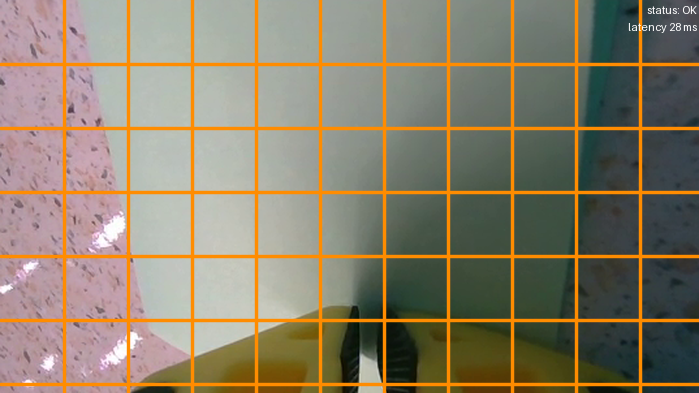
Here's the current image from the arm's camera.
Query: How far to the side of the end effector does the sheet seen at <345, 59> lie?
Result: 0.2 inches to the left.
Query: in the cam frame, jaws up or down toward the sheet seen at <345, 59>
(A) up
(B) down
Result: (A)
